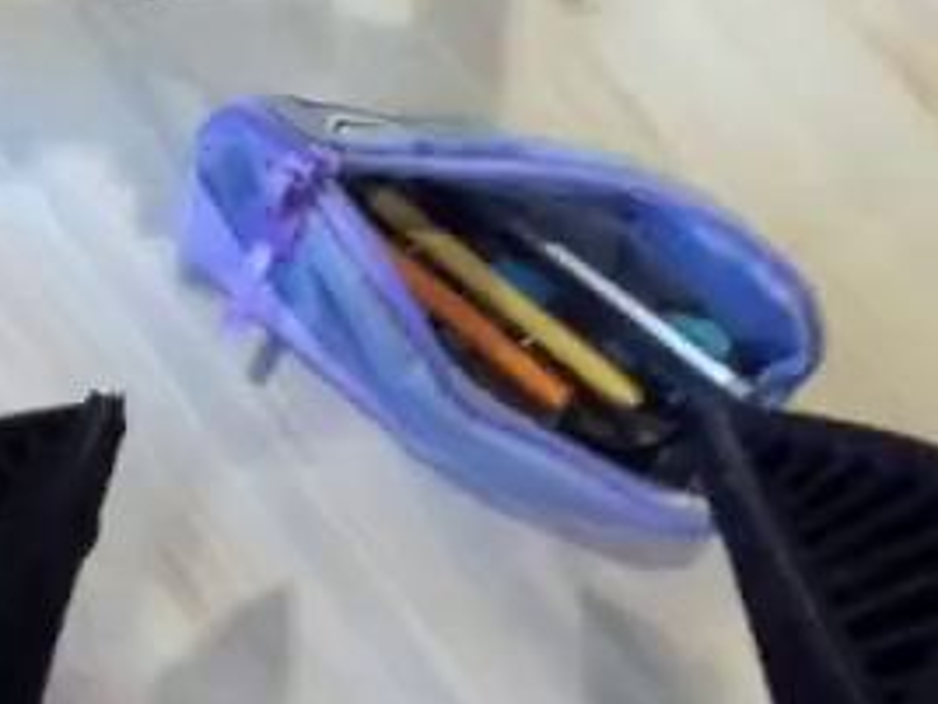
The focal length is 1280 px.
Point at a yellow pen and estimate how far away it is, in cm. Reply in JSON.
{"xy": [561, 348], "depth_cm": 42.7}
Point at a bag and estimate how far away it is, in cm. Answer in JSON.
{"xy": [281, 239], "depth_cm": 40.1}
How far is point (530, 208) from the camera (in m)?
0.430
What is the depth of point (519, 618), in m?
0.453
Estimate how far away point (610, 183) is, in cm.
38.1
